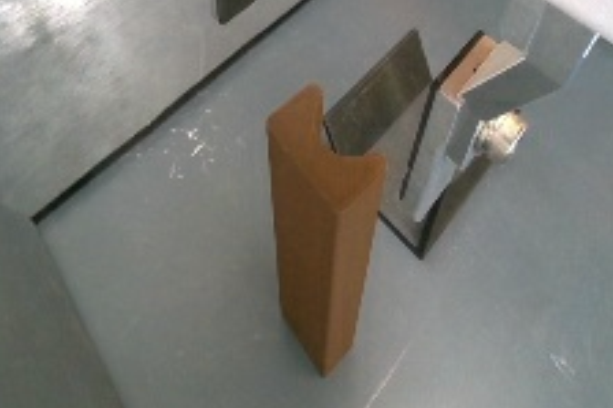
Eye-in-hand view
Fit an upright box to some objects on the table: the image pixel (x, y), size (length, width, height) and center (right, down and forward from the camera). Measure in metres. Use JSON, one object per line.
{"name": "brown wooden block", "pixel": [327, 204], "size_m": [0.049, 0.030, 0.150], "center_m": [0.007, 0.021, 0.240]}

